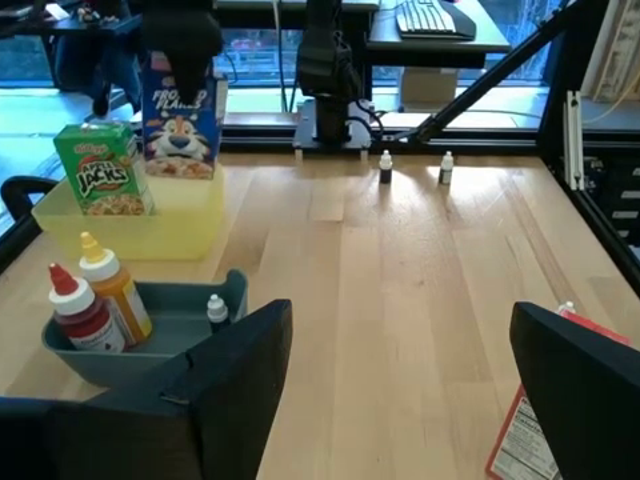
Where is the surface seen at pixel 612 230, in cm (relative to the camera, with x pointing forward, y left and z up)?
(52.7, -38.2, 1.3)

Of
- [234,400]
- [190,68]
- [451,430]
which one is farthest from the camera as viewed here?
[190,68]

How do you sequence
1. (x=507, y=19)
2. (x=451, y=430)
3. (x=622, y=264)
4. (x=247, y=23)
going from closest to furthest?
(x=451, y=430) < (x=622, y=264) < (x=247, y=23) < (x=507, y=19)

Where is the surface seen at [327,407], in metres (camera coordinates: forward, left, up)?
(0.362, -0.007, -0.141)

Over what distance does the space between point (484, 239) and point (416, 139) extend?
245mm

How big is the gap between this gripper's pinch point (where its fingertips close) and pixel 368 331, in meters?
0.32

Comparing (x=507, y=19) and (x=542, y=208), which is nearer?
(x=542, y=208)

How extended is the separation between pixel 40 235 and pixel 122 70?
193.5 centimetres

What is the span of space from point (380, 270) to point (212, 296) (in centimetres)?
19.0

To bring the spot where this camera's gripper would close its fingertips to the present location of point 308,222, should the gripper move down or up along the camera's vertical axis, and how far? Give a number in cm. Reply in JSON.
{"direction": "up", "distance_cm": 4.4}

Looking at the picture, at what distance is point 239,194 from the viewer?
637mm

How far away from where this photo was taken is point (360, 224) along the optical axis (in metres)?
0.56

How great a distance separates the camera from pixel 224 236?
55.6 centimetres

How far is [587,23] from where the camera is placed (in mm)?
573

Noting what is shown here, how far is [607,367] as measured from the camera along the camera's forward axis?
0.218ft

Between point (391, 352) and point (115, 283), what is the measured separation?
25.1 cm

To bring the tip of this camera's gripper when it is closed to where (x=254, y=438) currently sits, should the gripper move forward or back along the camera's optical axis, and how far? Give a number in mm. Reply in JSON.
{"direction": "back", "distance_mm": 25}

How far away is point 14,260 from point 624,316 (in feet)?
2.25

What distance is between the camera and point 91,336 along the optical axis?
36.2cm

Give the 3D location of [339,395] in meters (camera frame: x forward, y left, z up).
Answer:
(0.370, -0.017, -0.134)

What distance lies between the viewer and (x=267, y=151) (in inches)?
28.98

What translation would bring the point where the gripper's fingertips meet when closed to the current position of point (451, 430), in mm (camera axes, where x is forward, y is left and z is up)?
(230, -86, -134)

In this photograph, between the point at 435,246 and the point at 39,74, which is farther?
the point at 39,74

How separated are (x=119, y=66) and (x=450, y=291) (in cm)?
225.0

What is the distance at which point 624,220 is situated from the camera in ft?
2.43

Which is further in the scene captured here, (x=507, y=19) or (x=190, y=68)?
(x=507, y=19)

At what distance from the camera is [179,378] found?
2.66 inches
